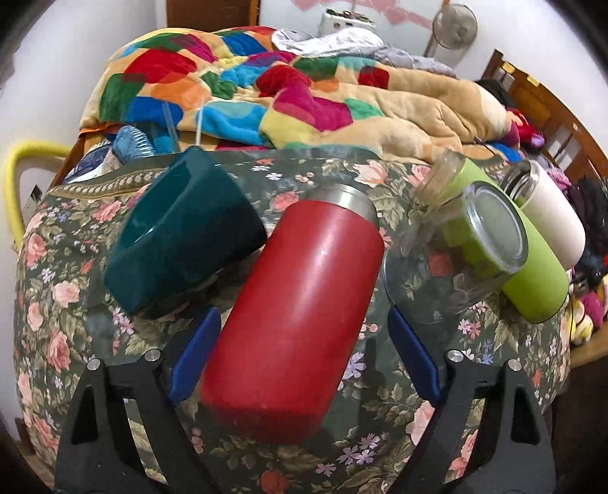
The red tumbler measures 0.057 meters across.
